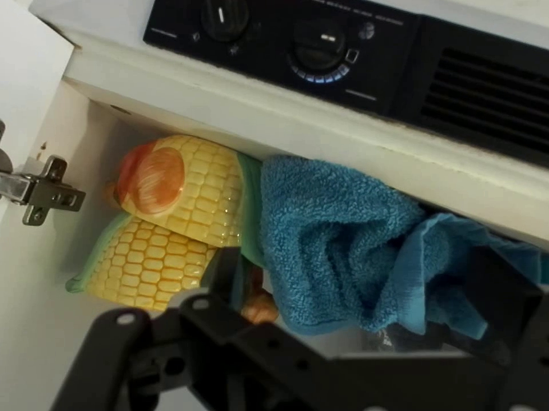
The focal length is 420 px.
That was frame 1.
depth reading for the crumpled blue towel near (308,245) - 0.245 meters.
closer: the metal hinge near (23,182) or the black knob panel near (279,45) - The black knob panel.
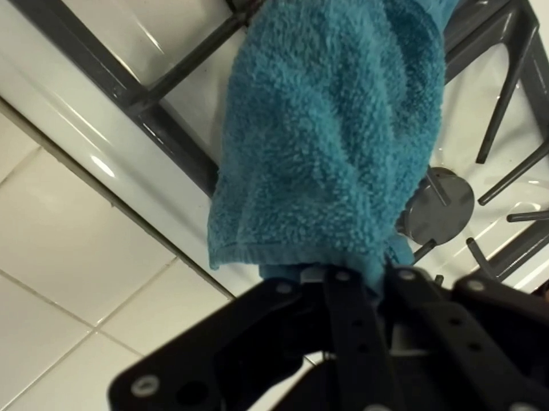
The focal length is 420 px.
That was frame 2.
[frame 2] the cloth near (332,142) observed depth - 0.138 meters.
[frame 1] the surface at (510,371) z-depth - 0.079 meters.
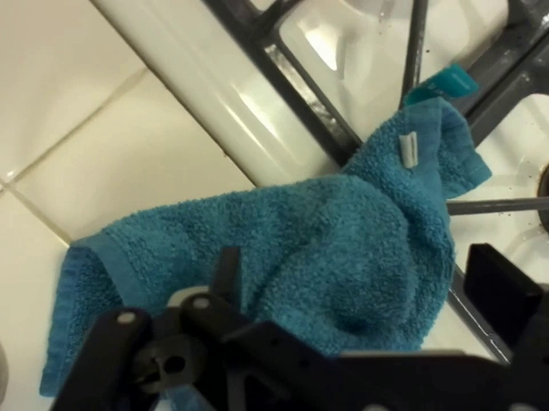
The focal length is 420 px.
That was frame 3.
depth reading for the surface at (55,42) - 0.194 meters.
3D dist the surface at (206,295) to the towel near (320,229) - 0.080 meters.
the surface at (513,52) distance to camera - 0.265 meters.
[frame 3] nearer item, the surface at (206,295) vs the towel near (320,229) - The surface at (206,295).
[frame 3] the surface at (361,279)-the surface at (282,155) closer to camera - The surface at (361,279).
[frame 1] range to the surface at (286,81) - 0.210 meters.
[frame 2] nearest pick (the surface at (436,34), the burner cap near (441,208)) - The surface at (436,34).
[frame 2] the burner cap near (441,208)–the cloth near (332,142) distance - 0.251 meters.
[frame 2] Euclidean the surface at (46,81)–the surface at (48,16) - 0.035 meters.
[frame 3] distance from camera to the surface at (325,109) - 0.236 meters.
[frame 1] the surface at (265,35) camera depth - 0.211 meters.
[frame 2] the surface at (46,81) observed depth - 0.243 meters.
